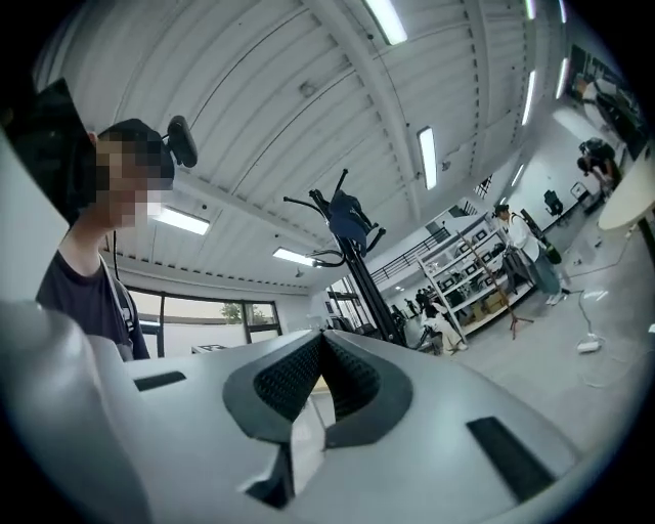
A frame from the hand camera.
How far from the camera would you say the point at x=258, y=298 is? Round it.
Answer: 12 ft.
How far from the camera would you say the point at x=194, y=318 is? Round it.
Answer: 7 ft.
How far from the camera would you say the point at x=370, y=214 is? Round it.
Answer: 9 ft.
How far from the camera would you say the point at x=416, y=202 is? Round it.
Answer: 9 ft.
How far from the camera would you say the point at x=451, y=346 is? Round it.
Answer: 6 ft.
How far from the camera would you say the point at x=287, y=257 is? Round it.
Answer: 8 ft.
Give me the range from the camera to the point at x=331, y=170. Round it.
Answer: Depth: 6 ft.
